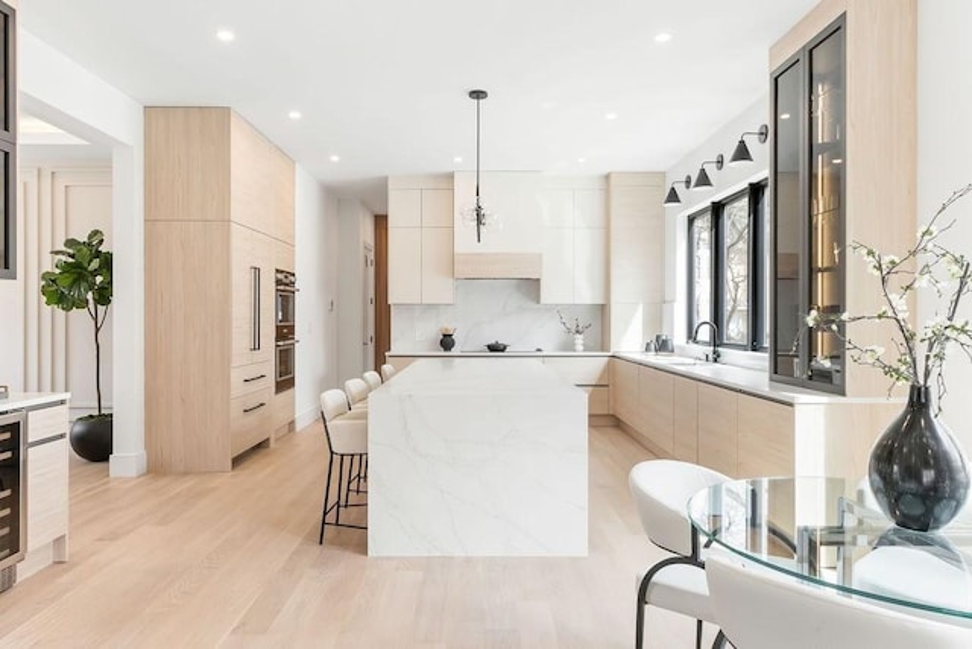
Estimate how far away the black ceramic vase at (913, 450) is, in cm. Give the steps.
Edge pixels: (920, 384), (920, 531)
True span: about 33.5 cm
Apparent span = 531 - 384 = 147 px
Focal length: about 680 px
Distance = focal length * true span / apparent span = 680 * 33.5 / 147 = 155.0 cm
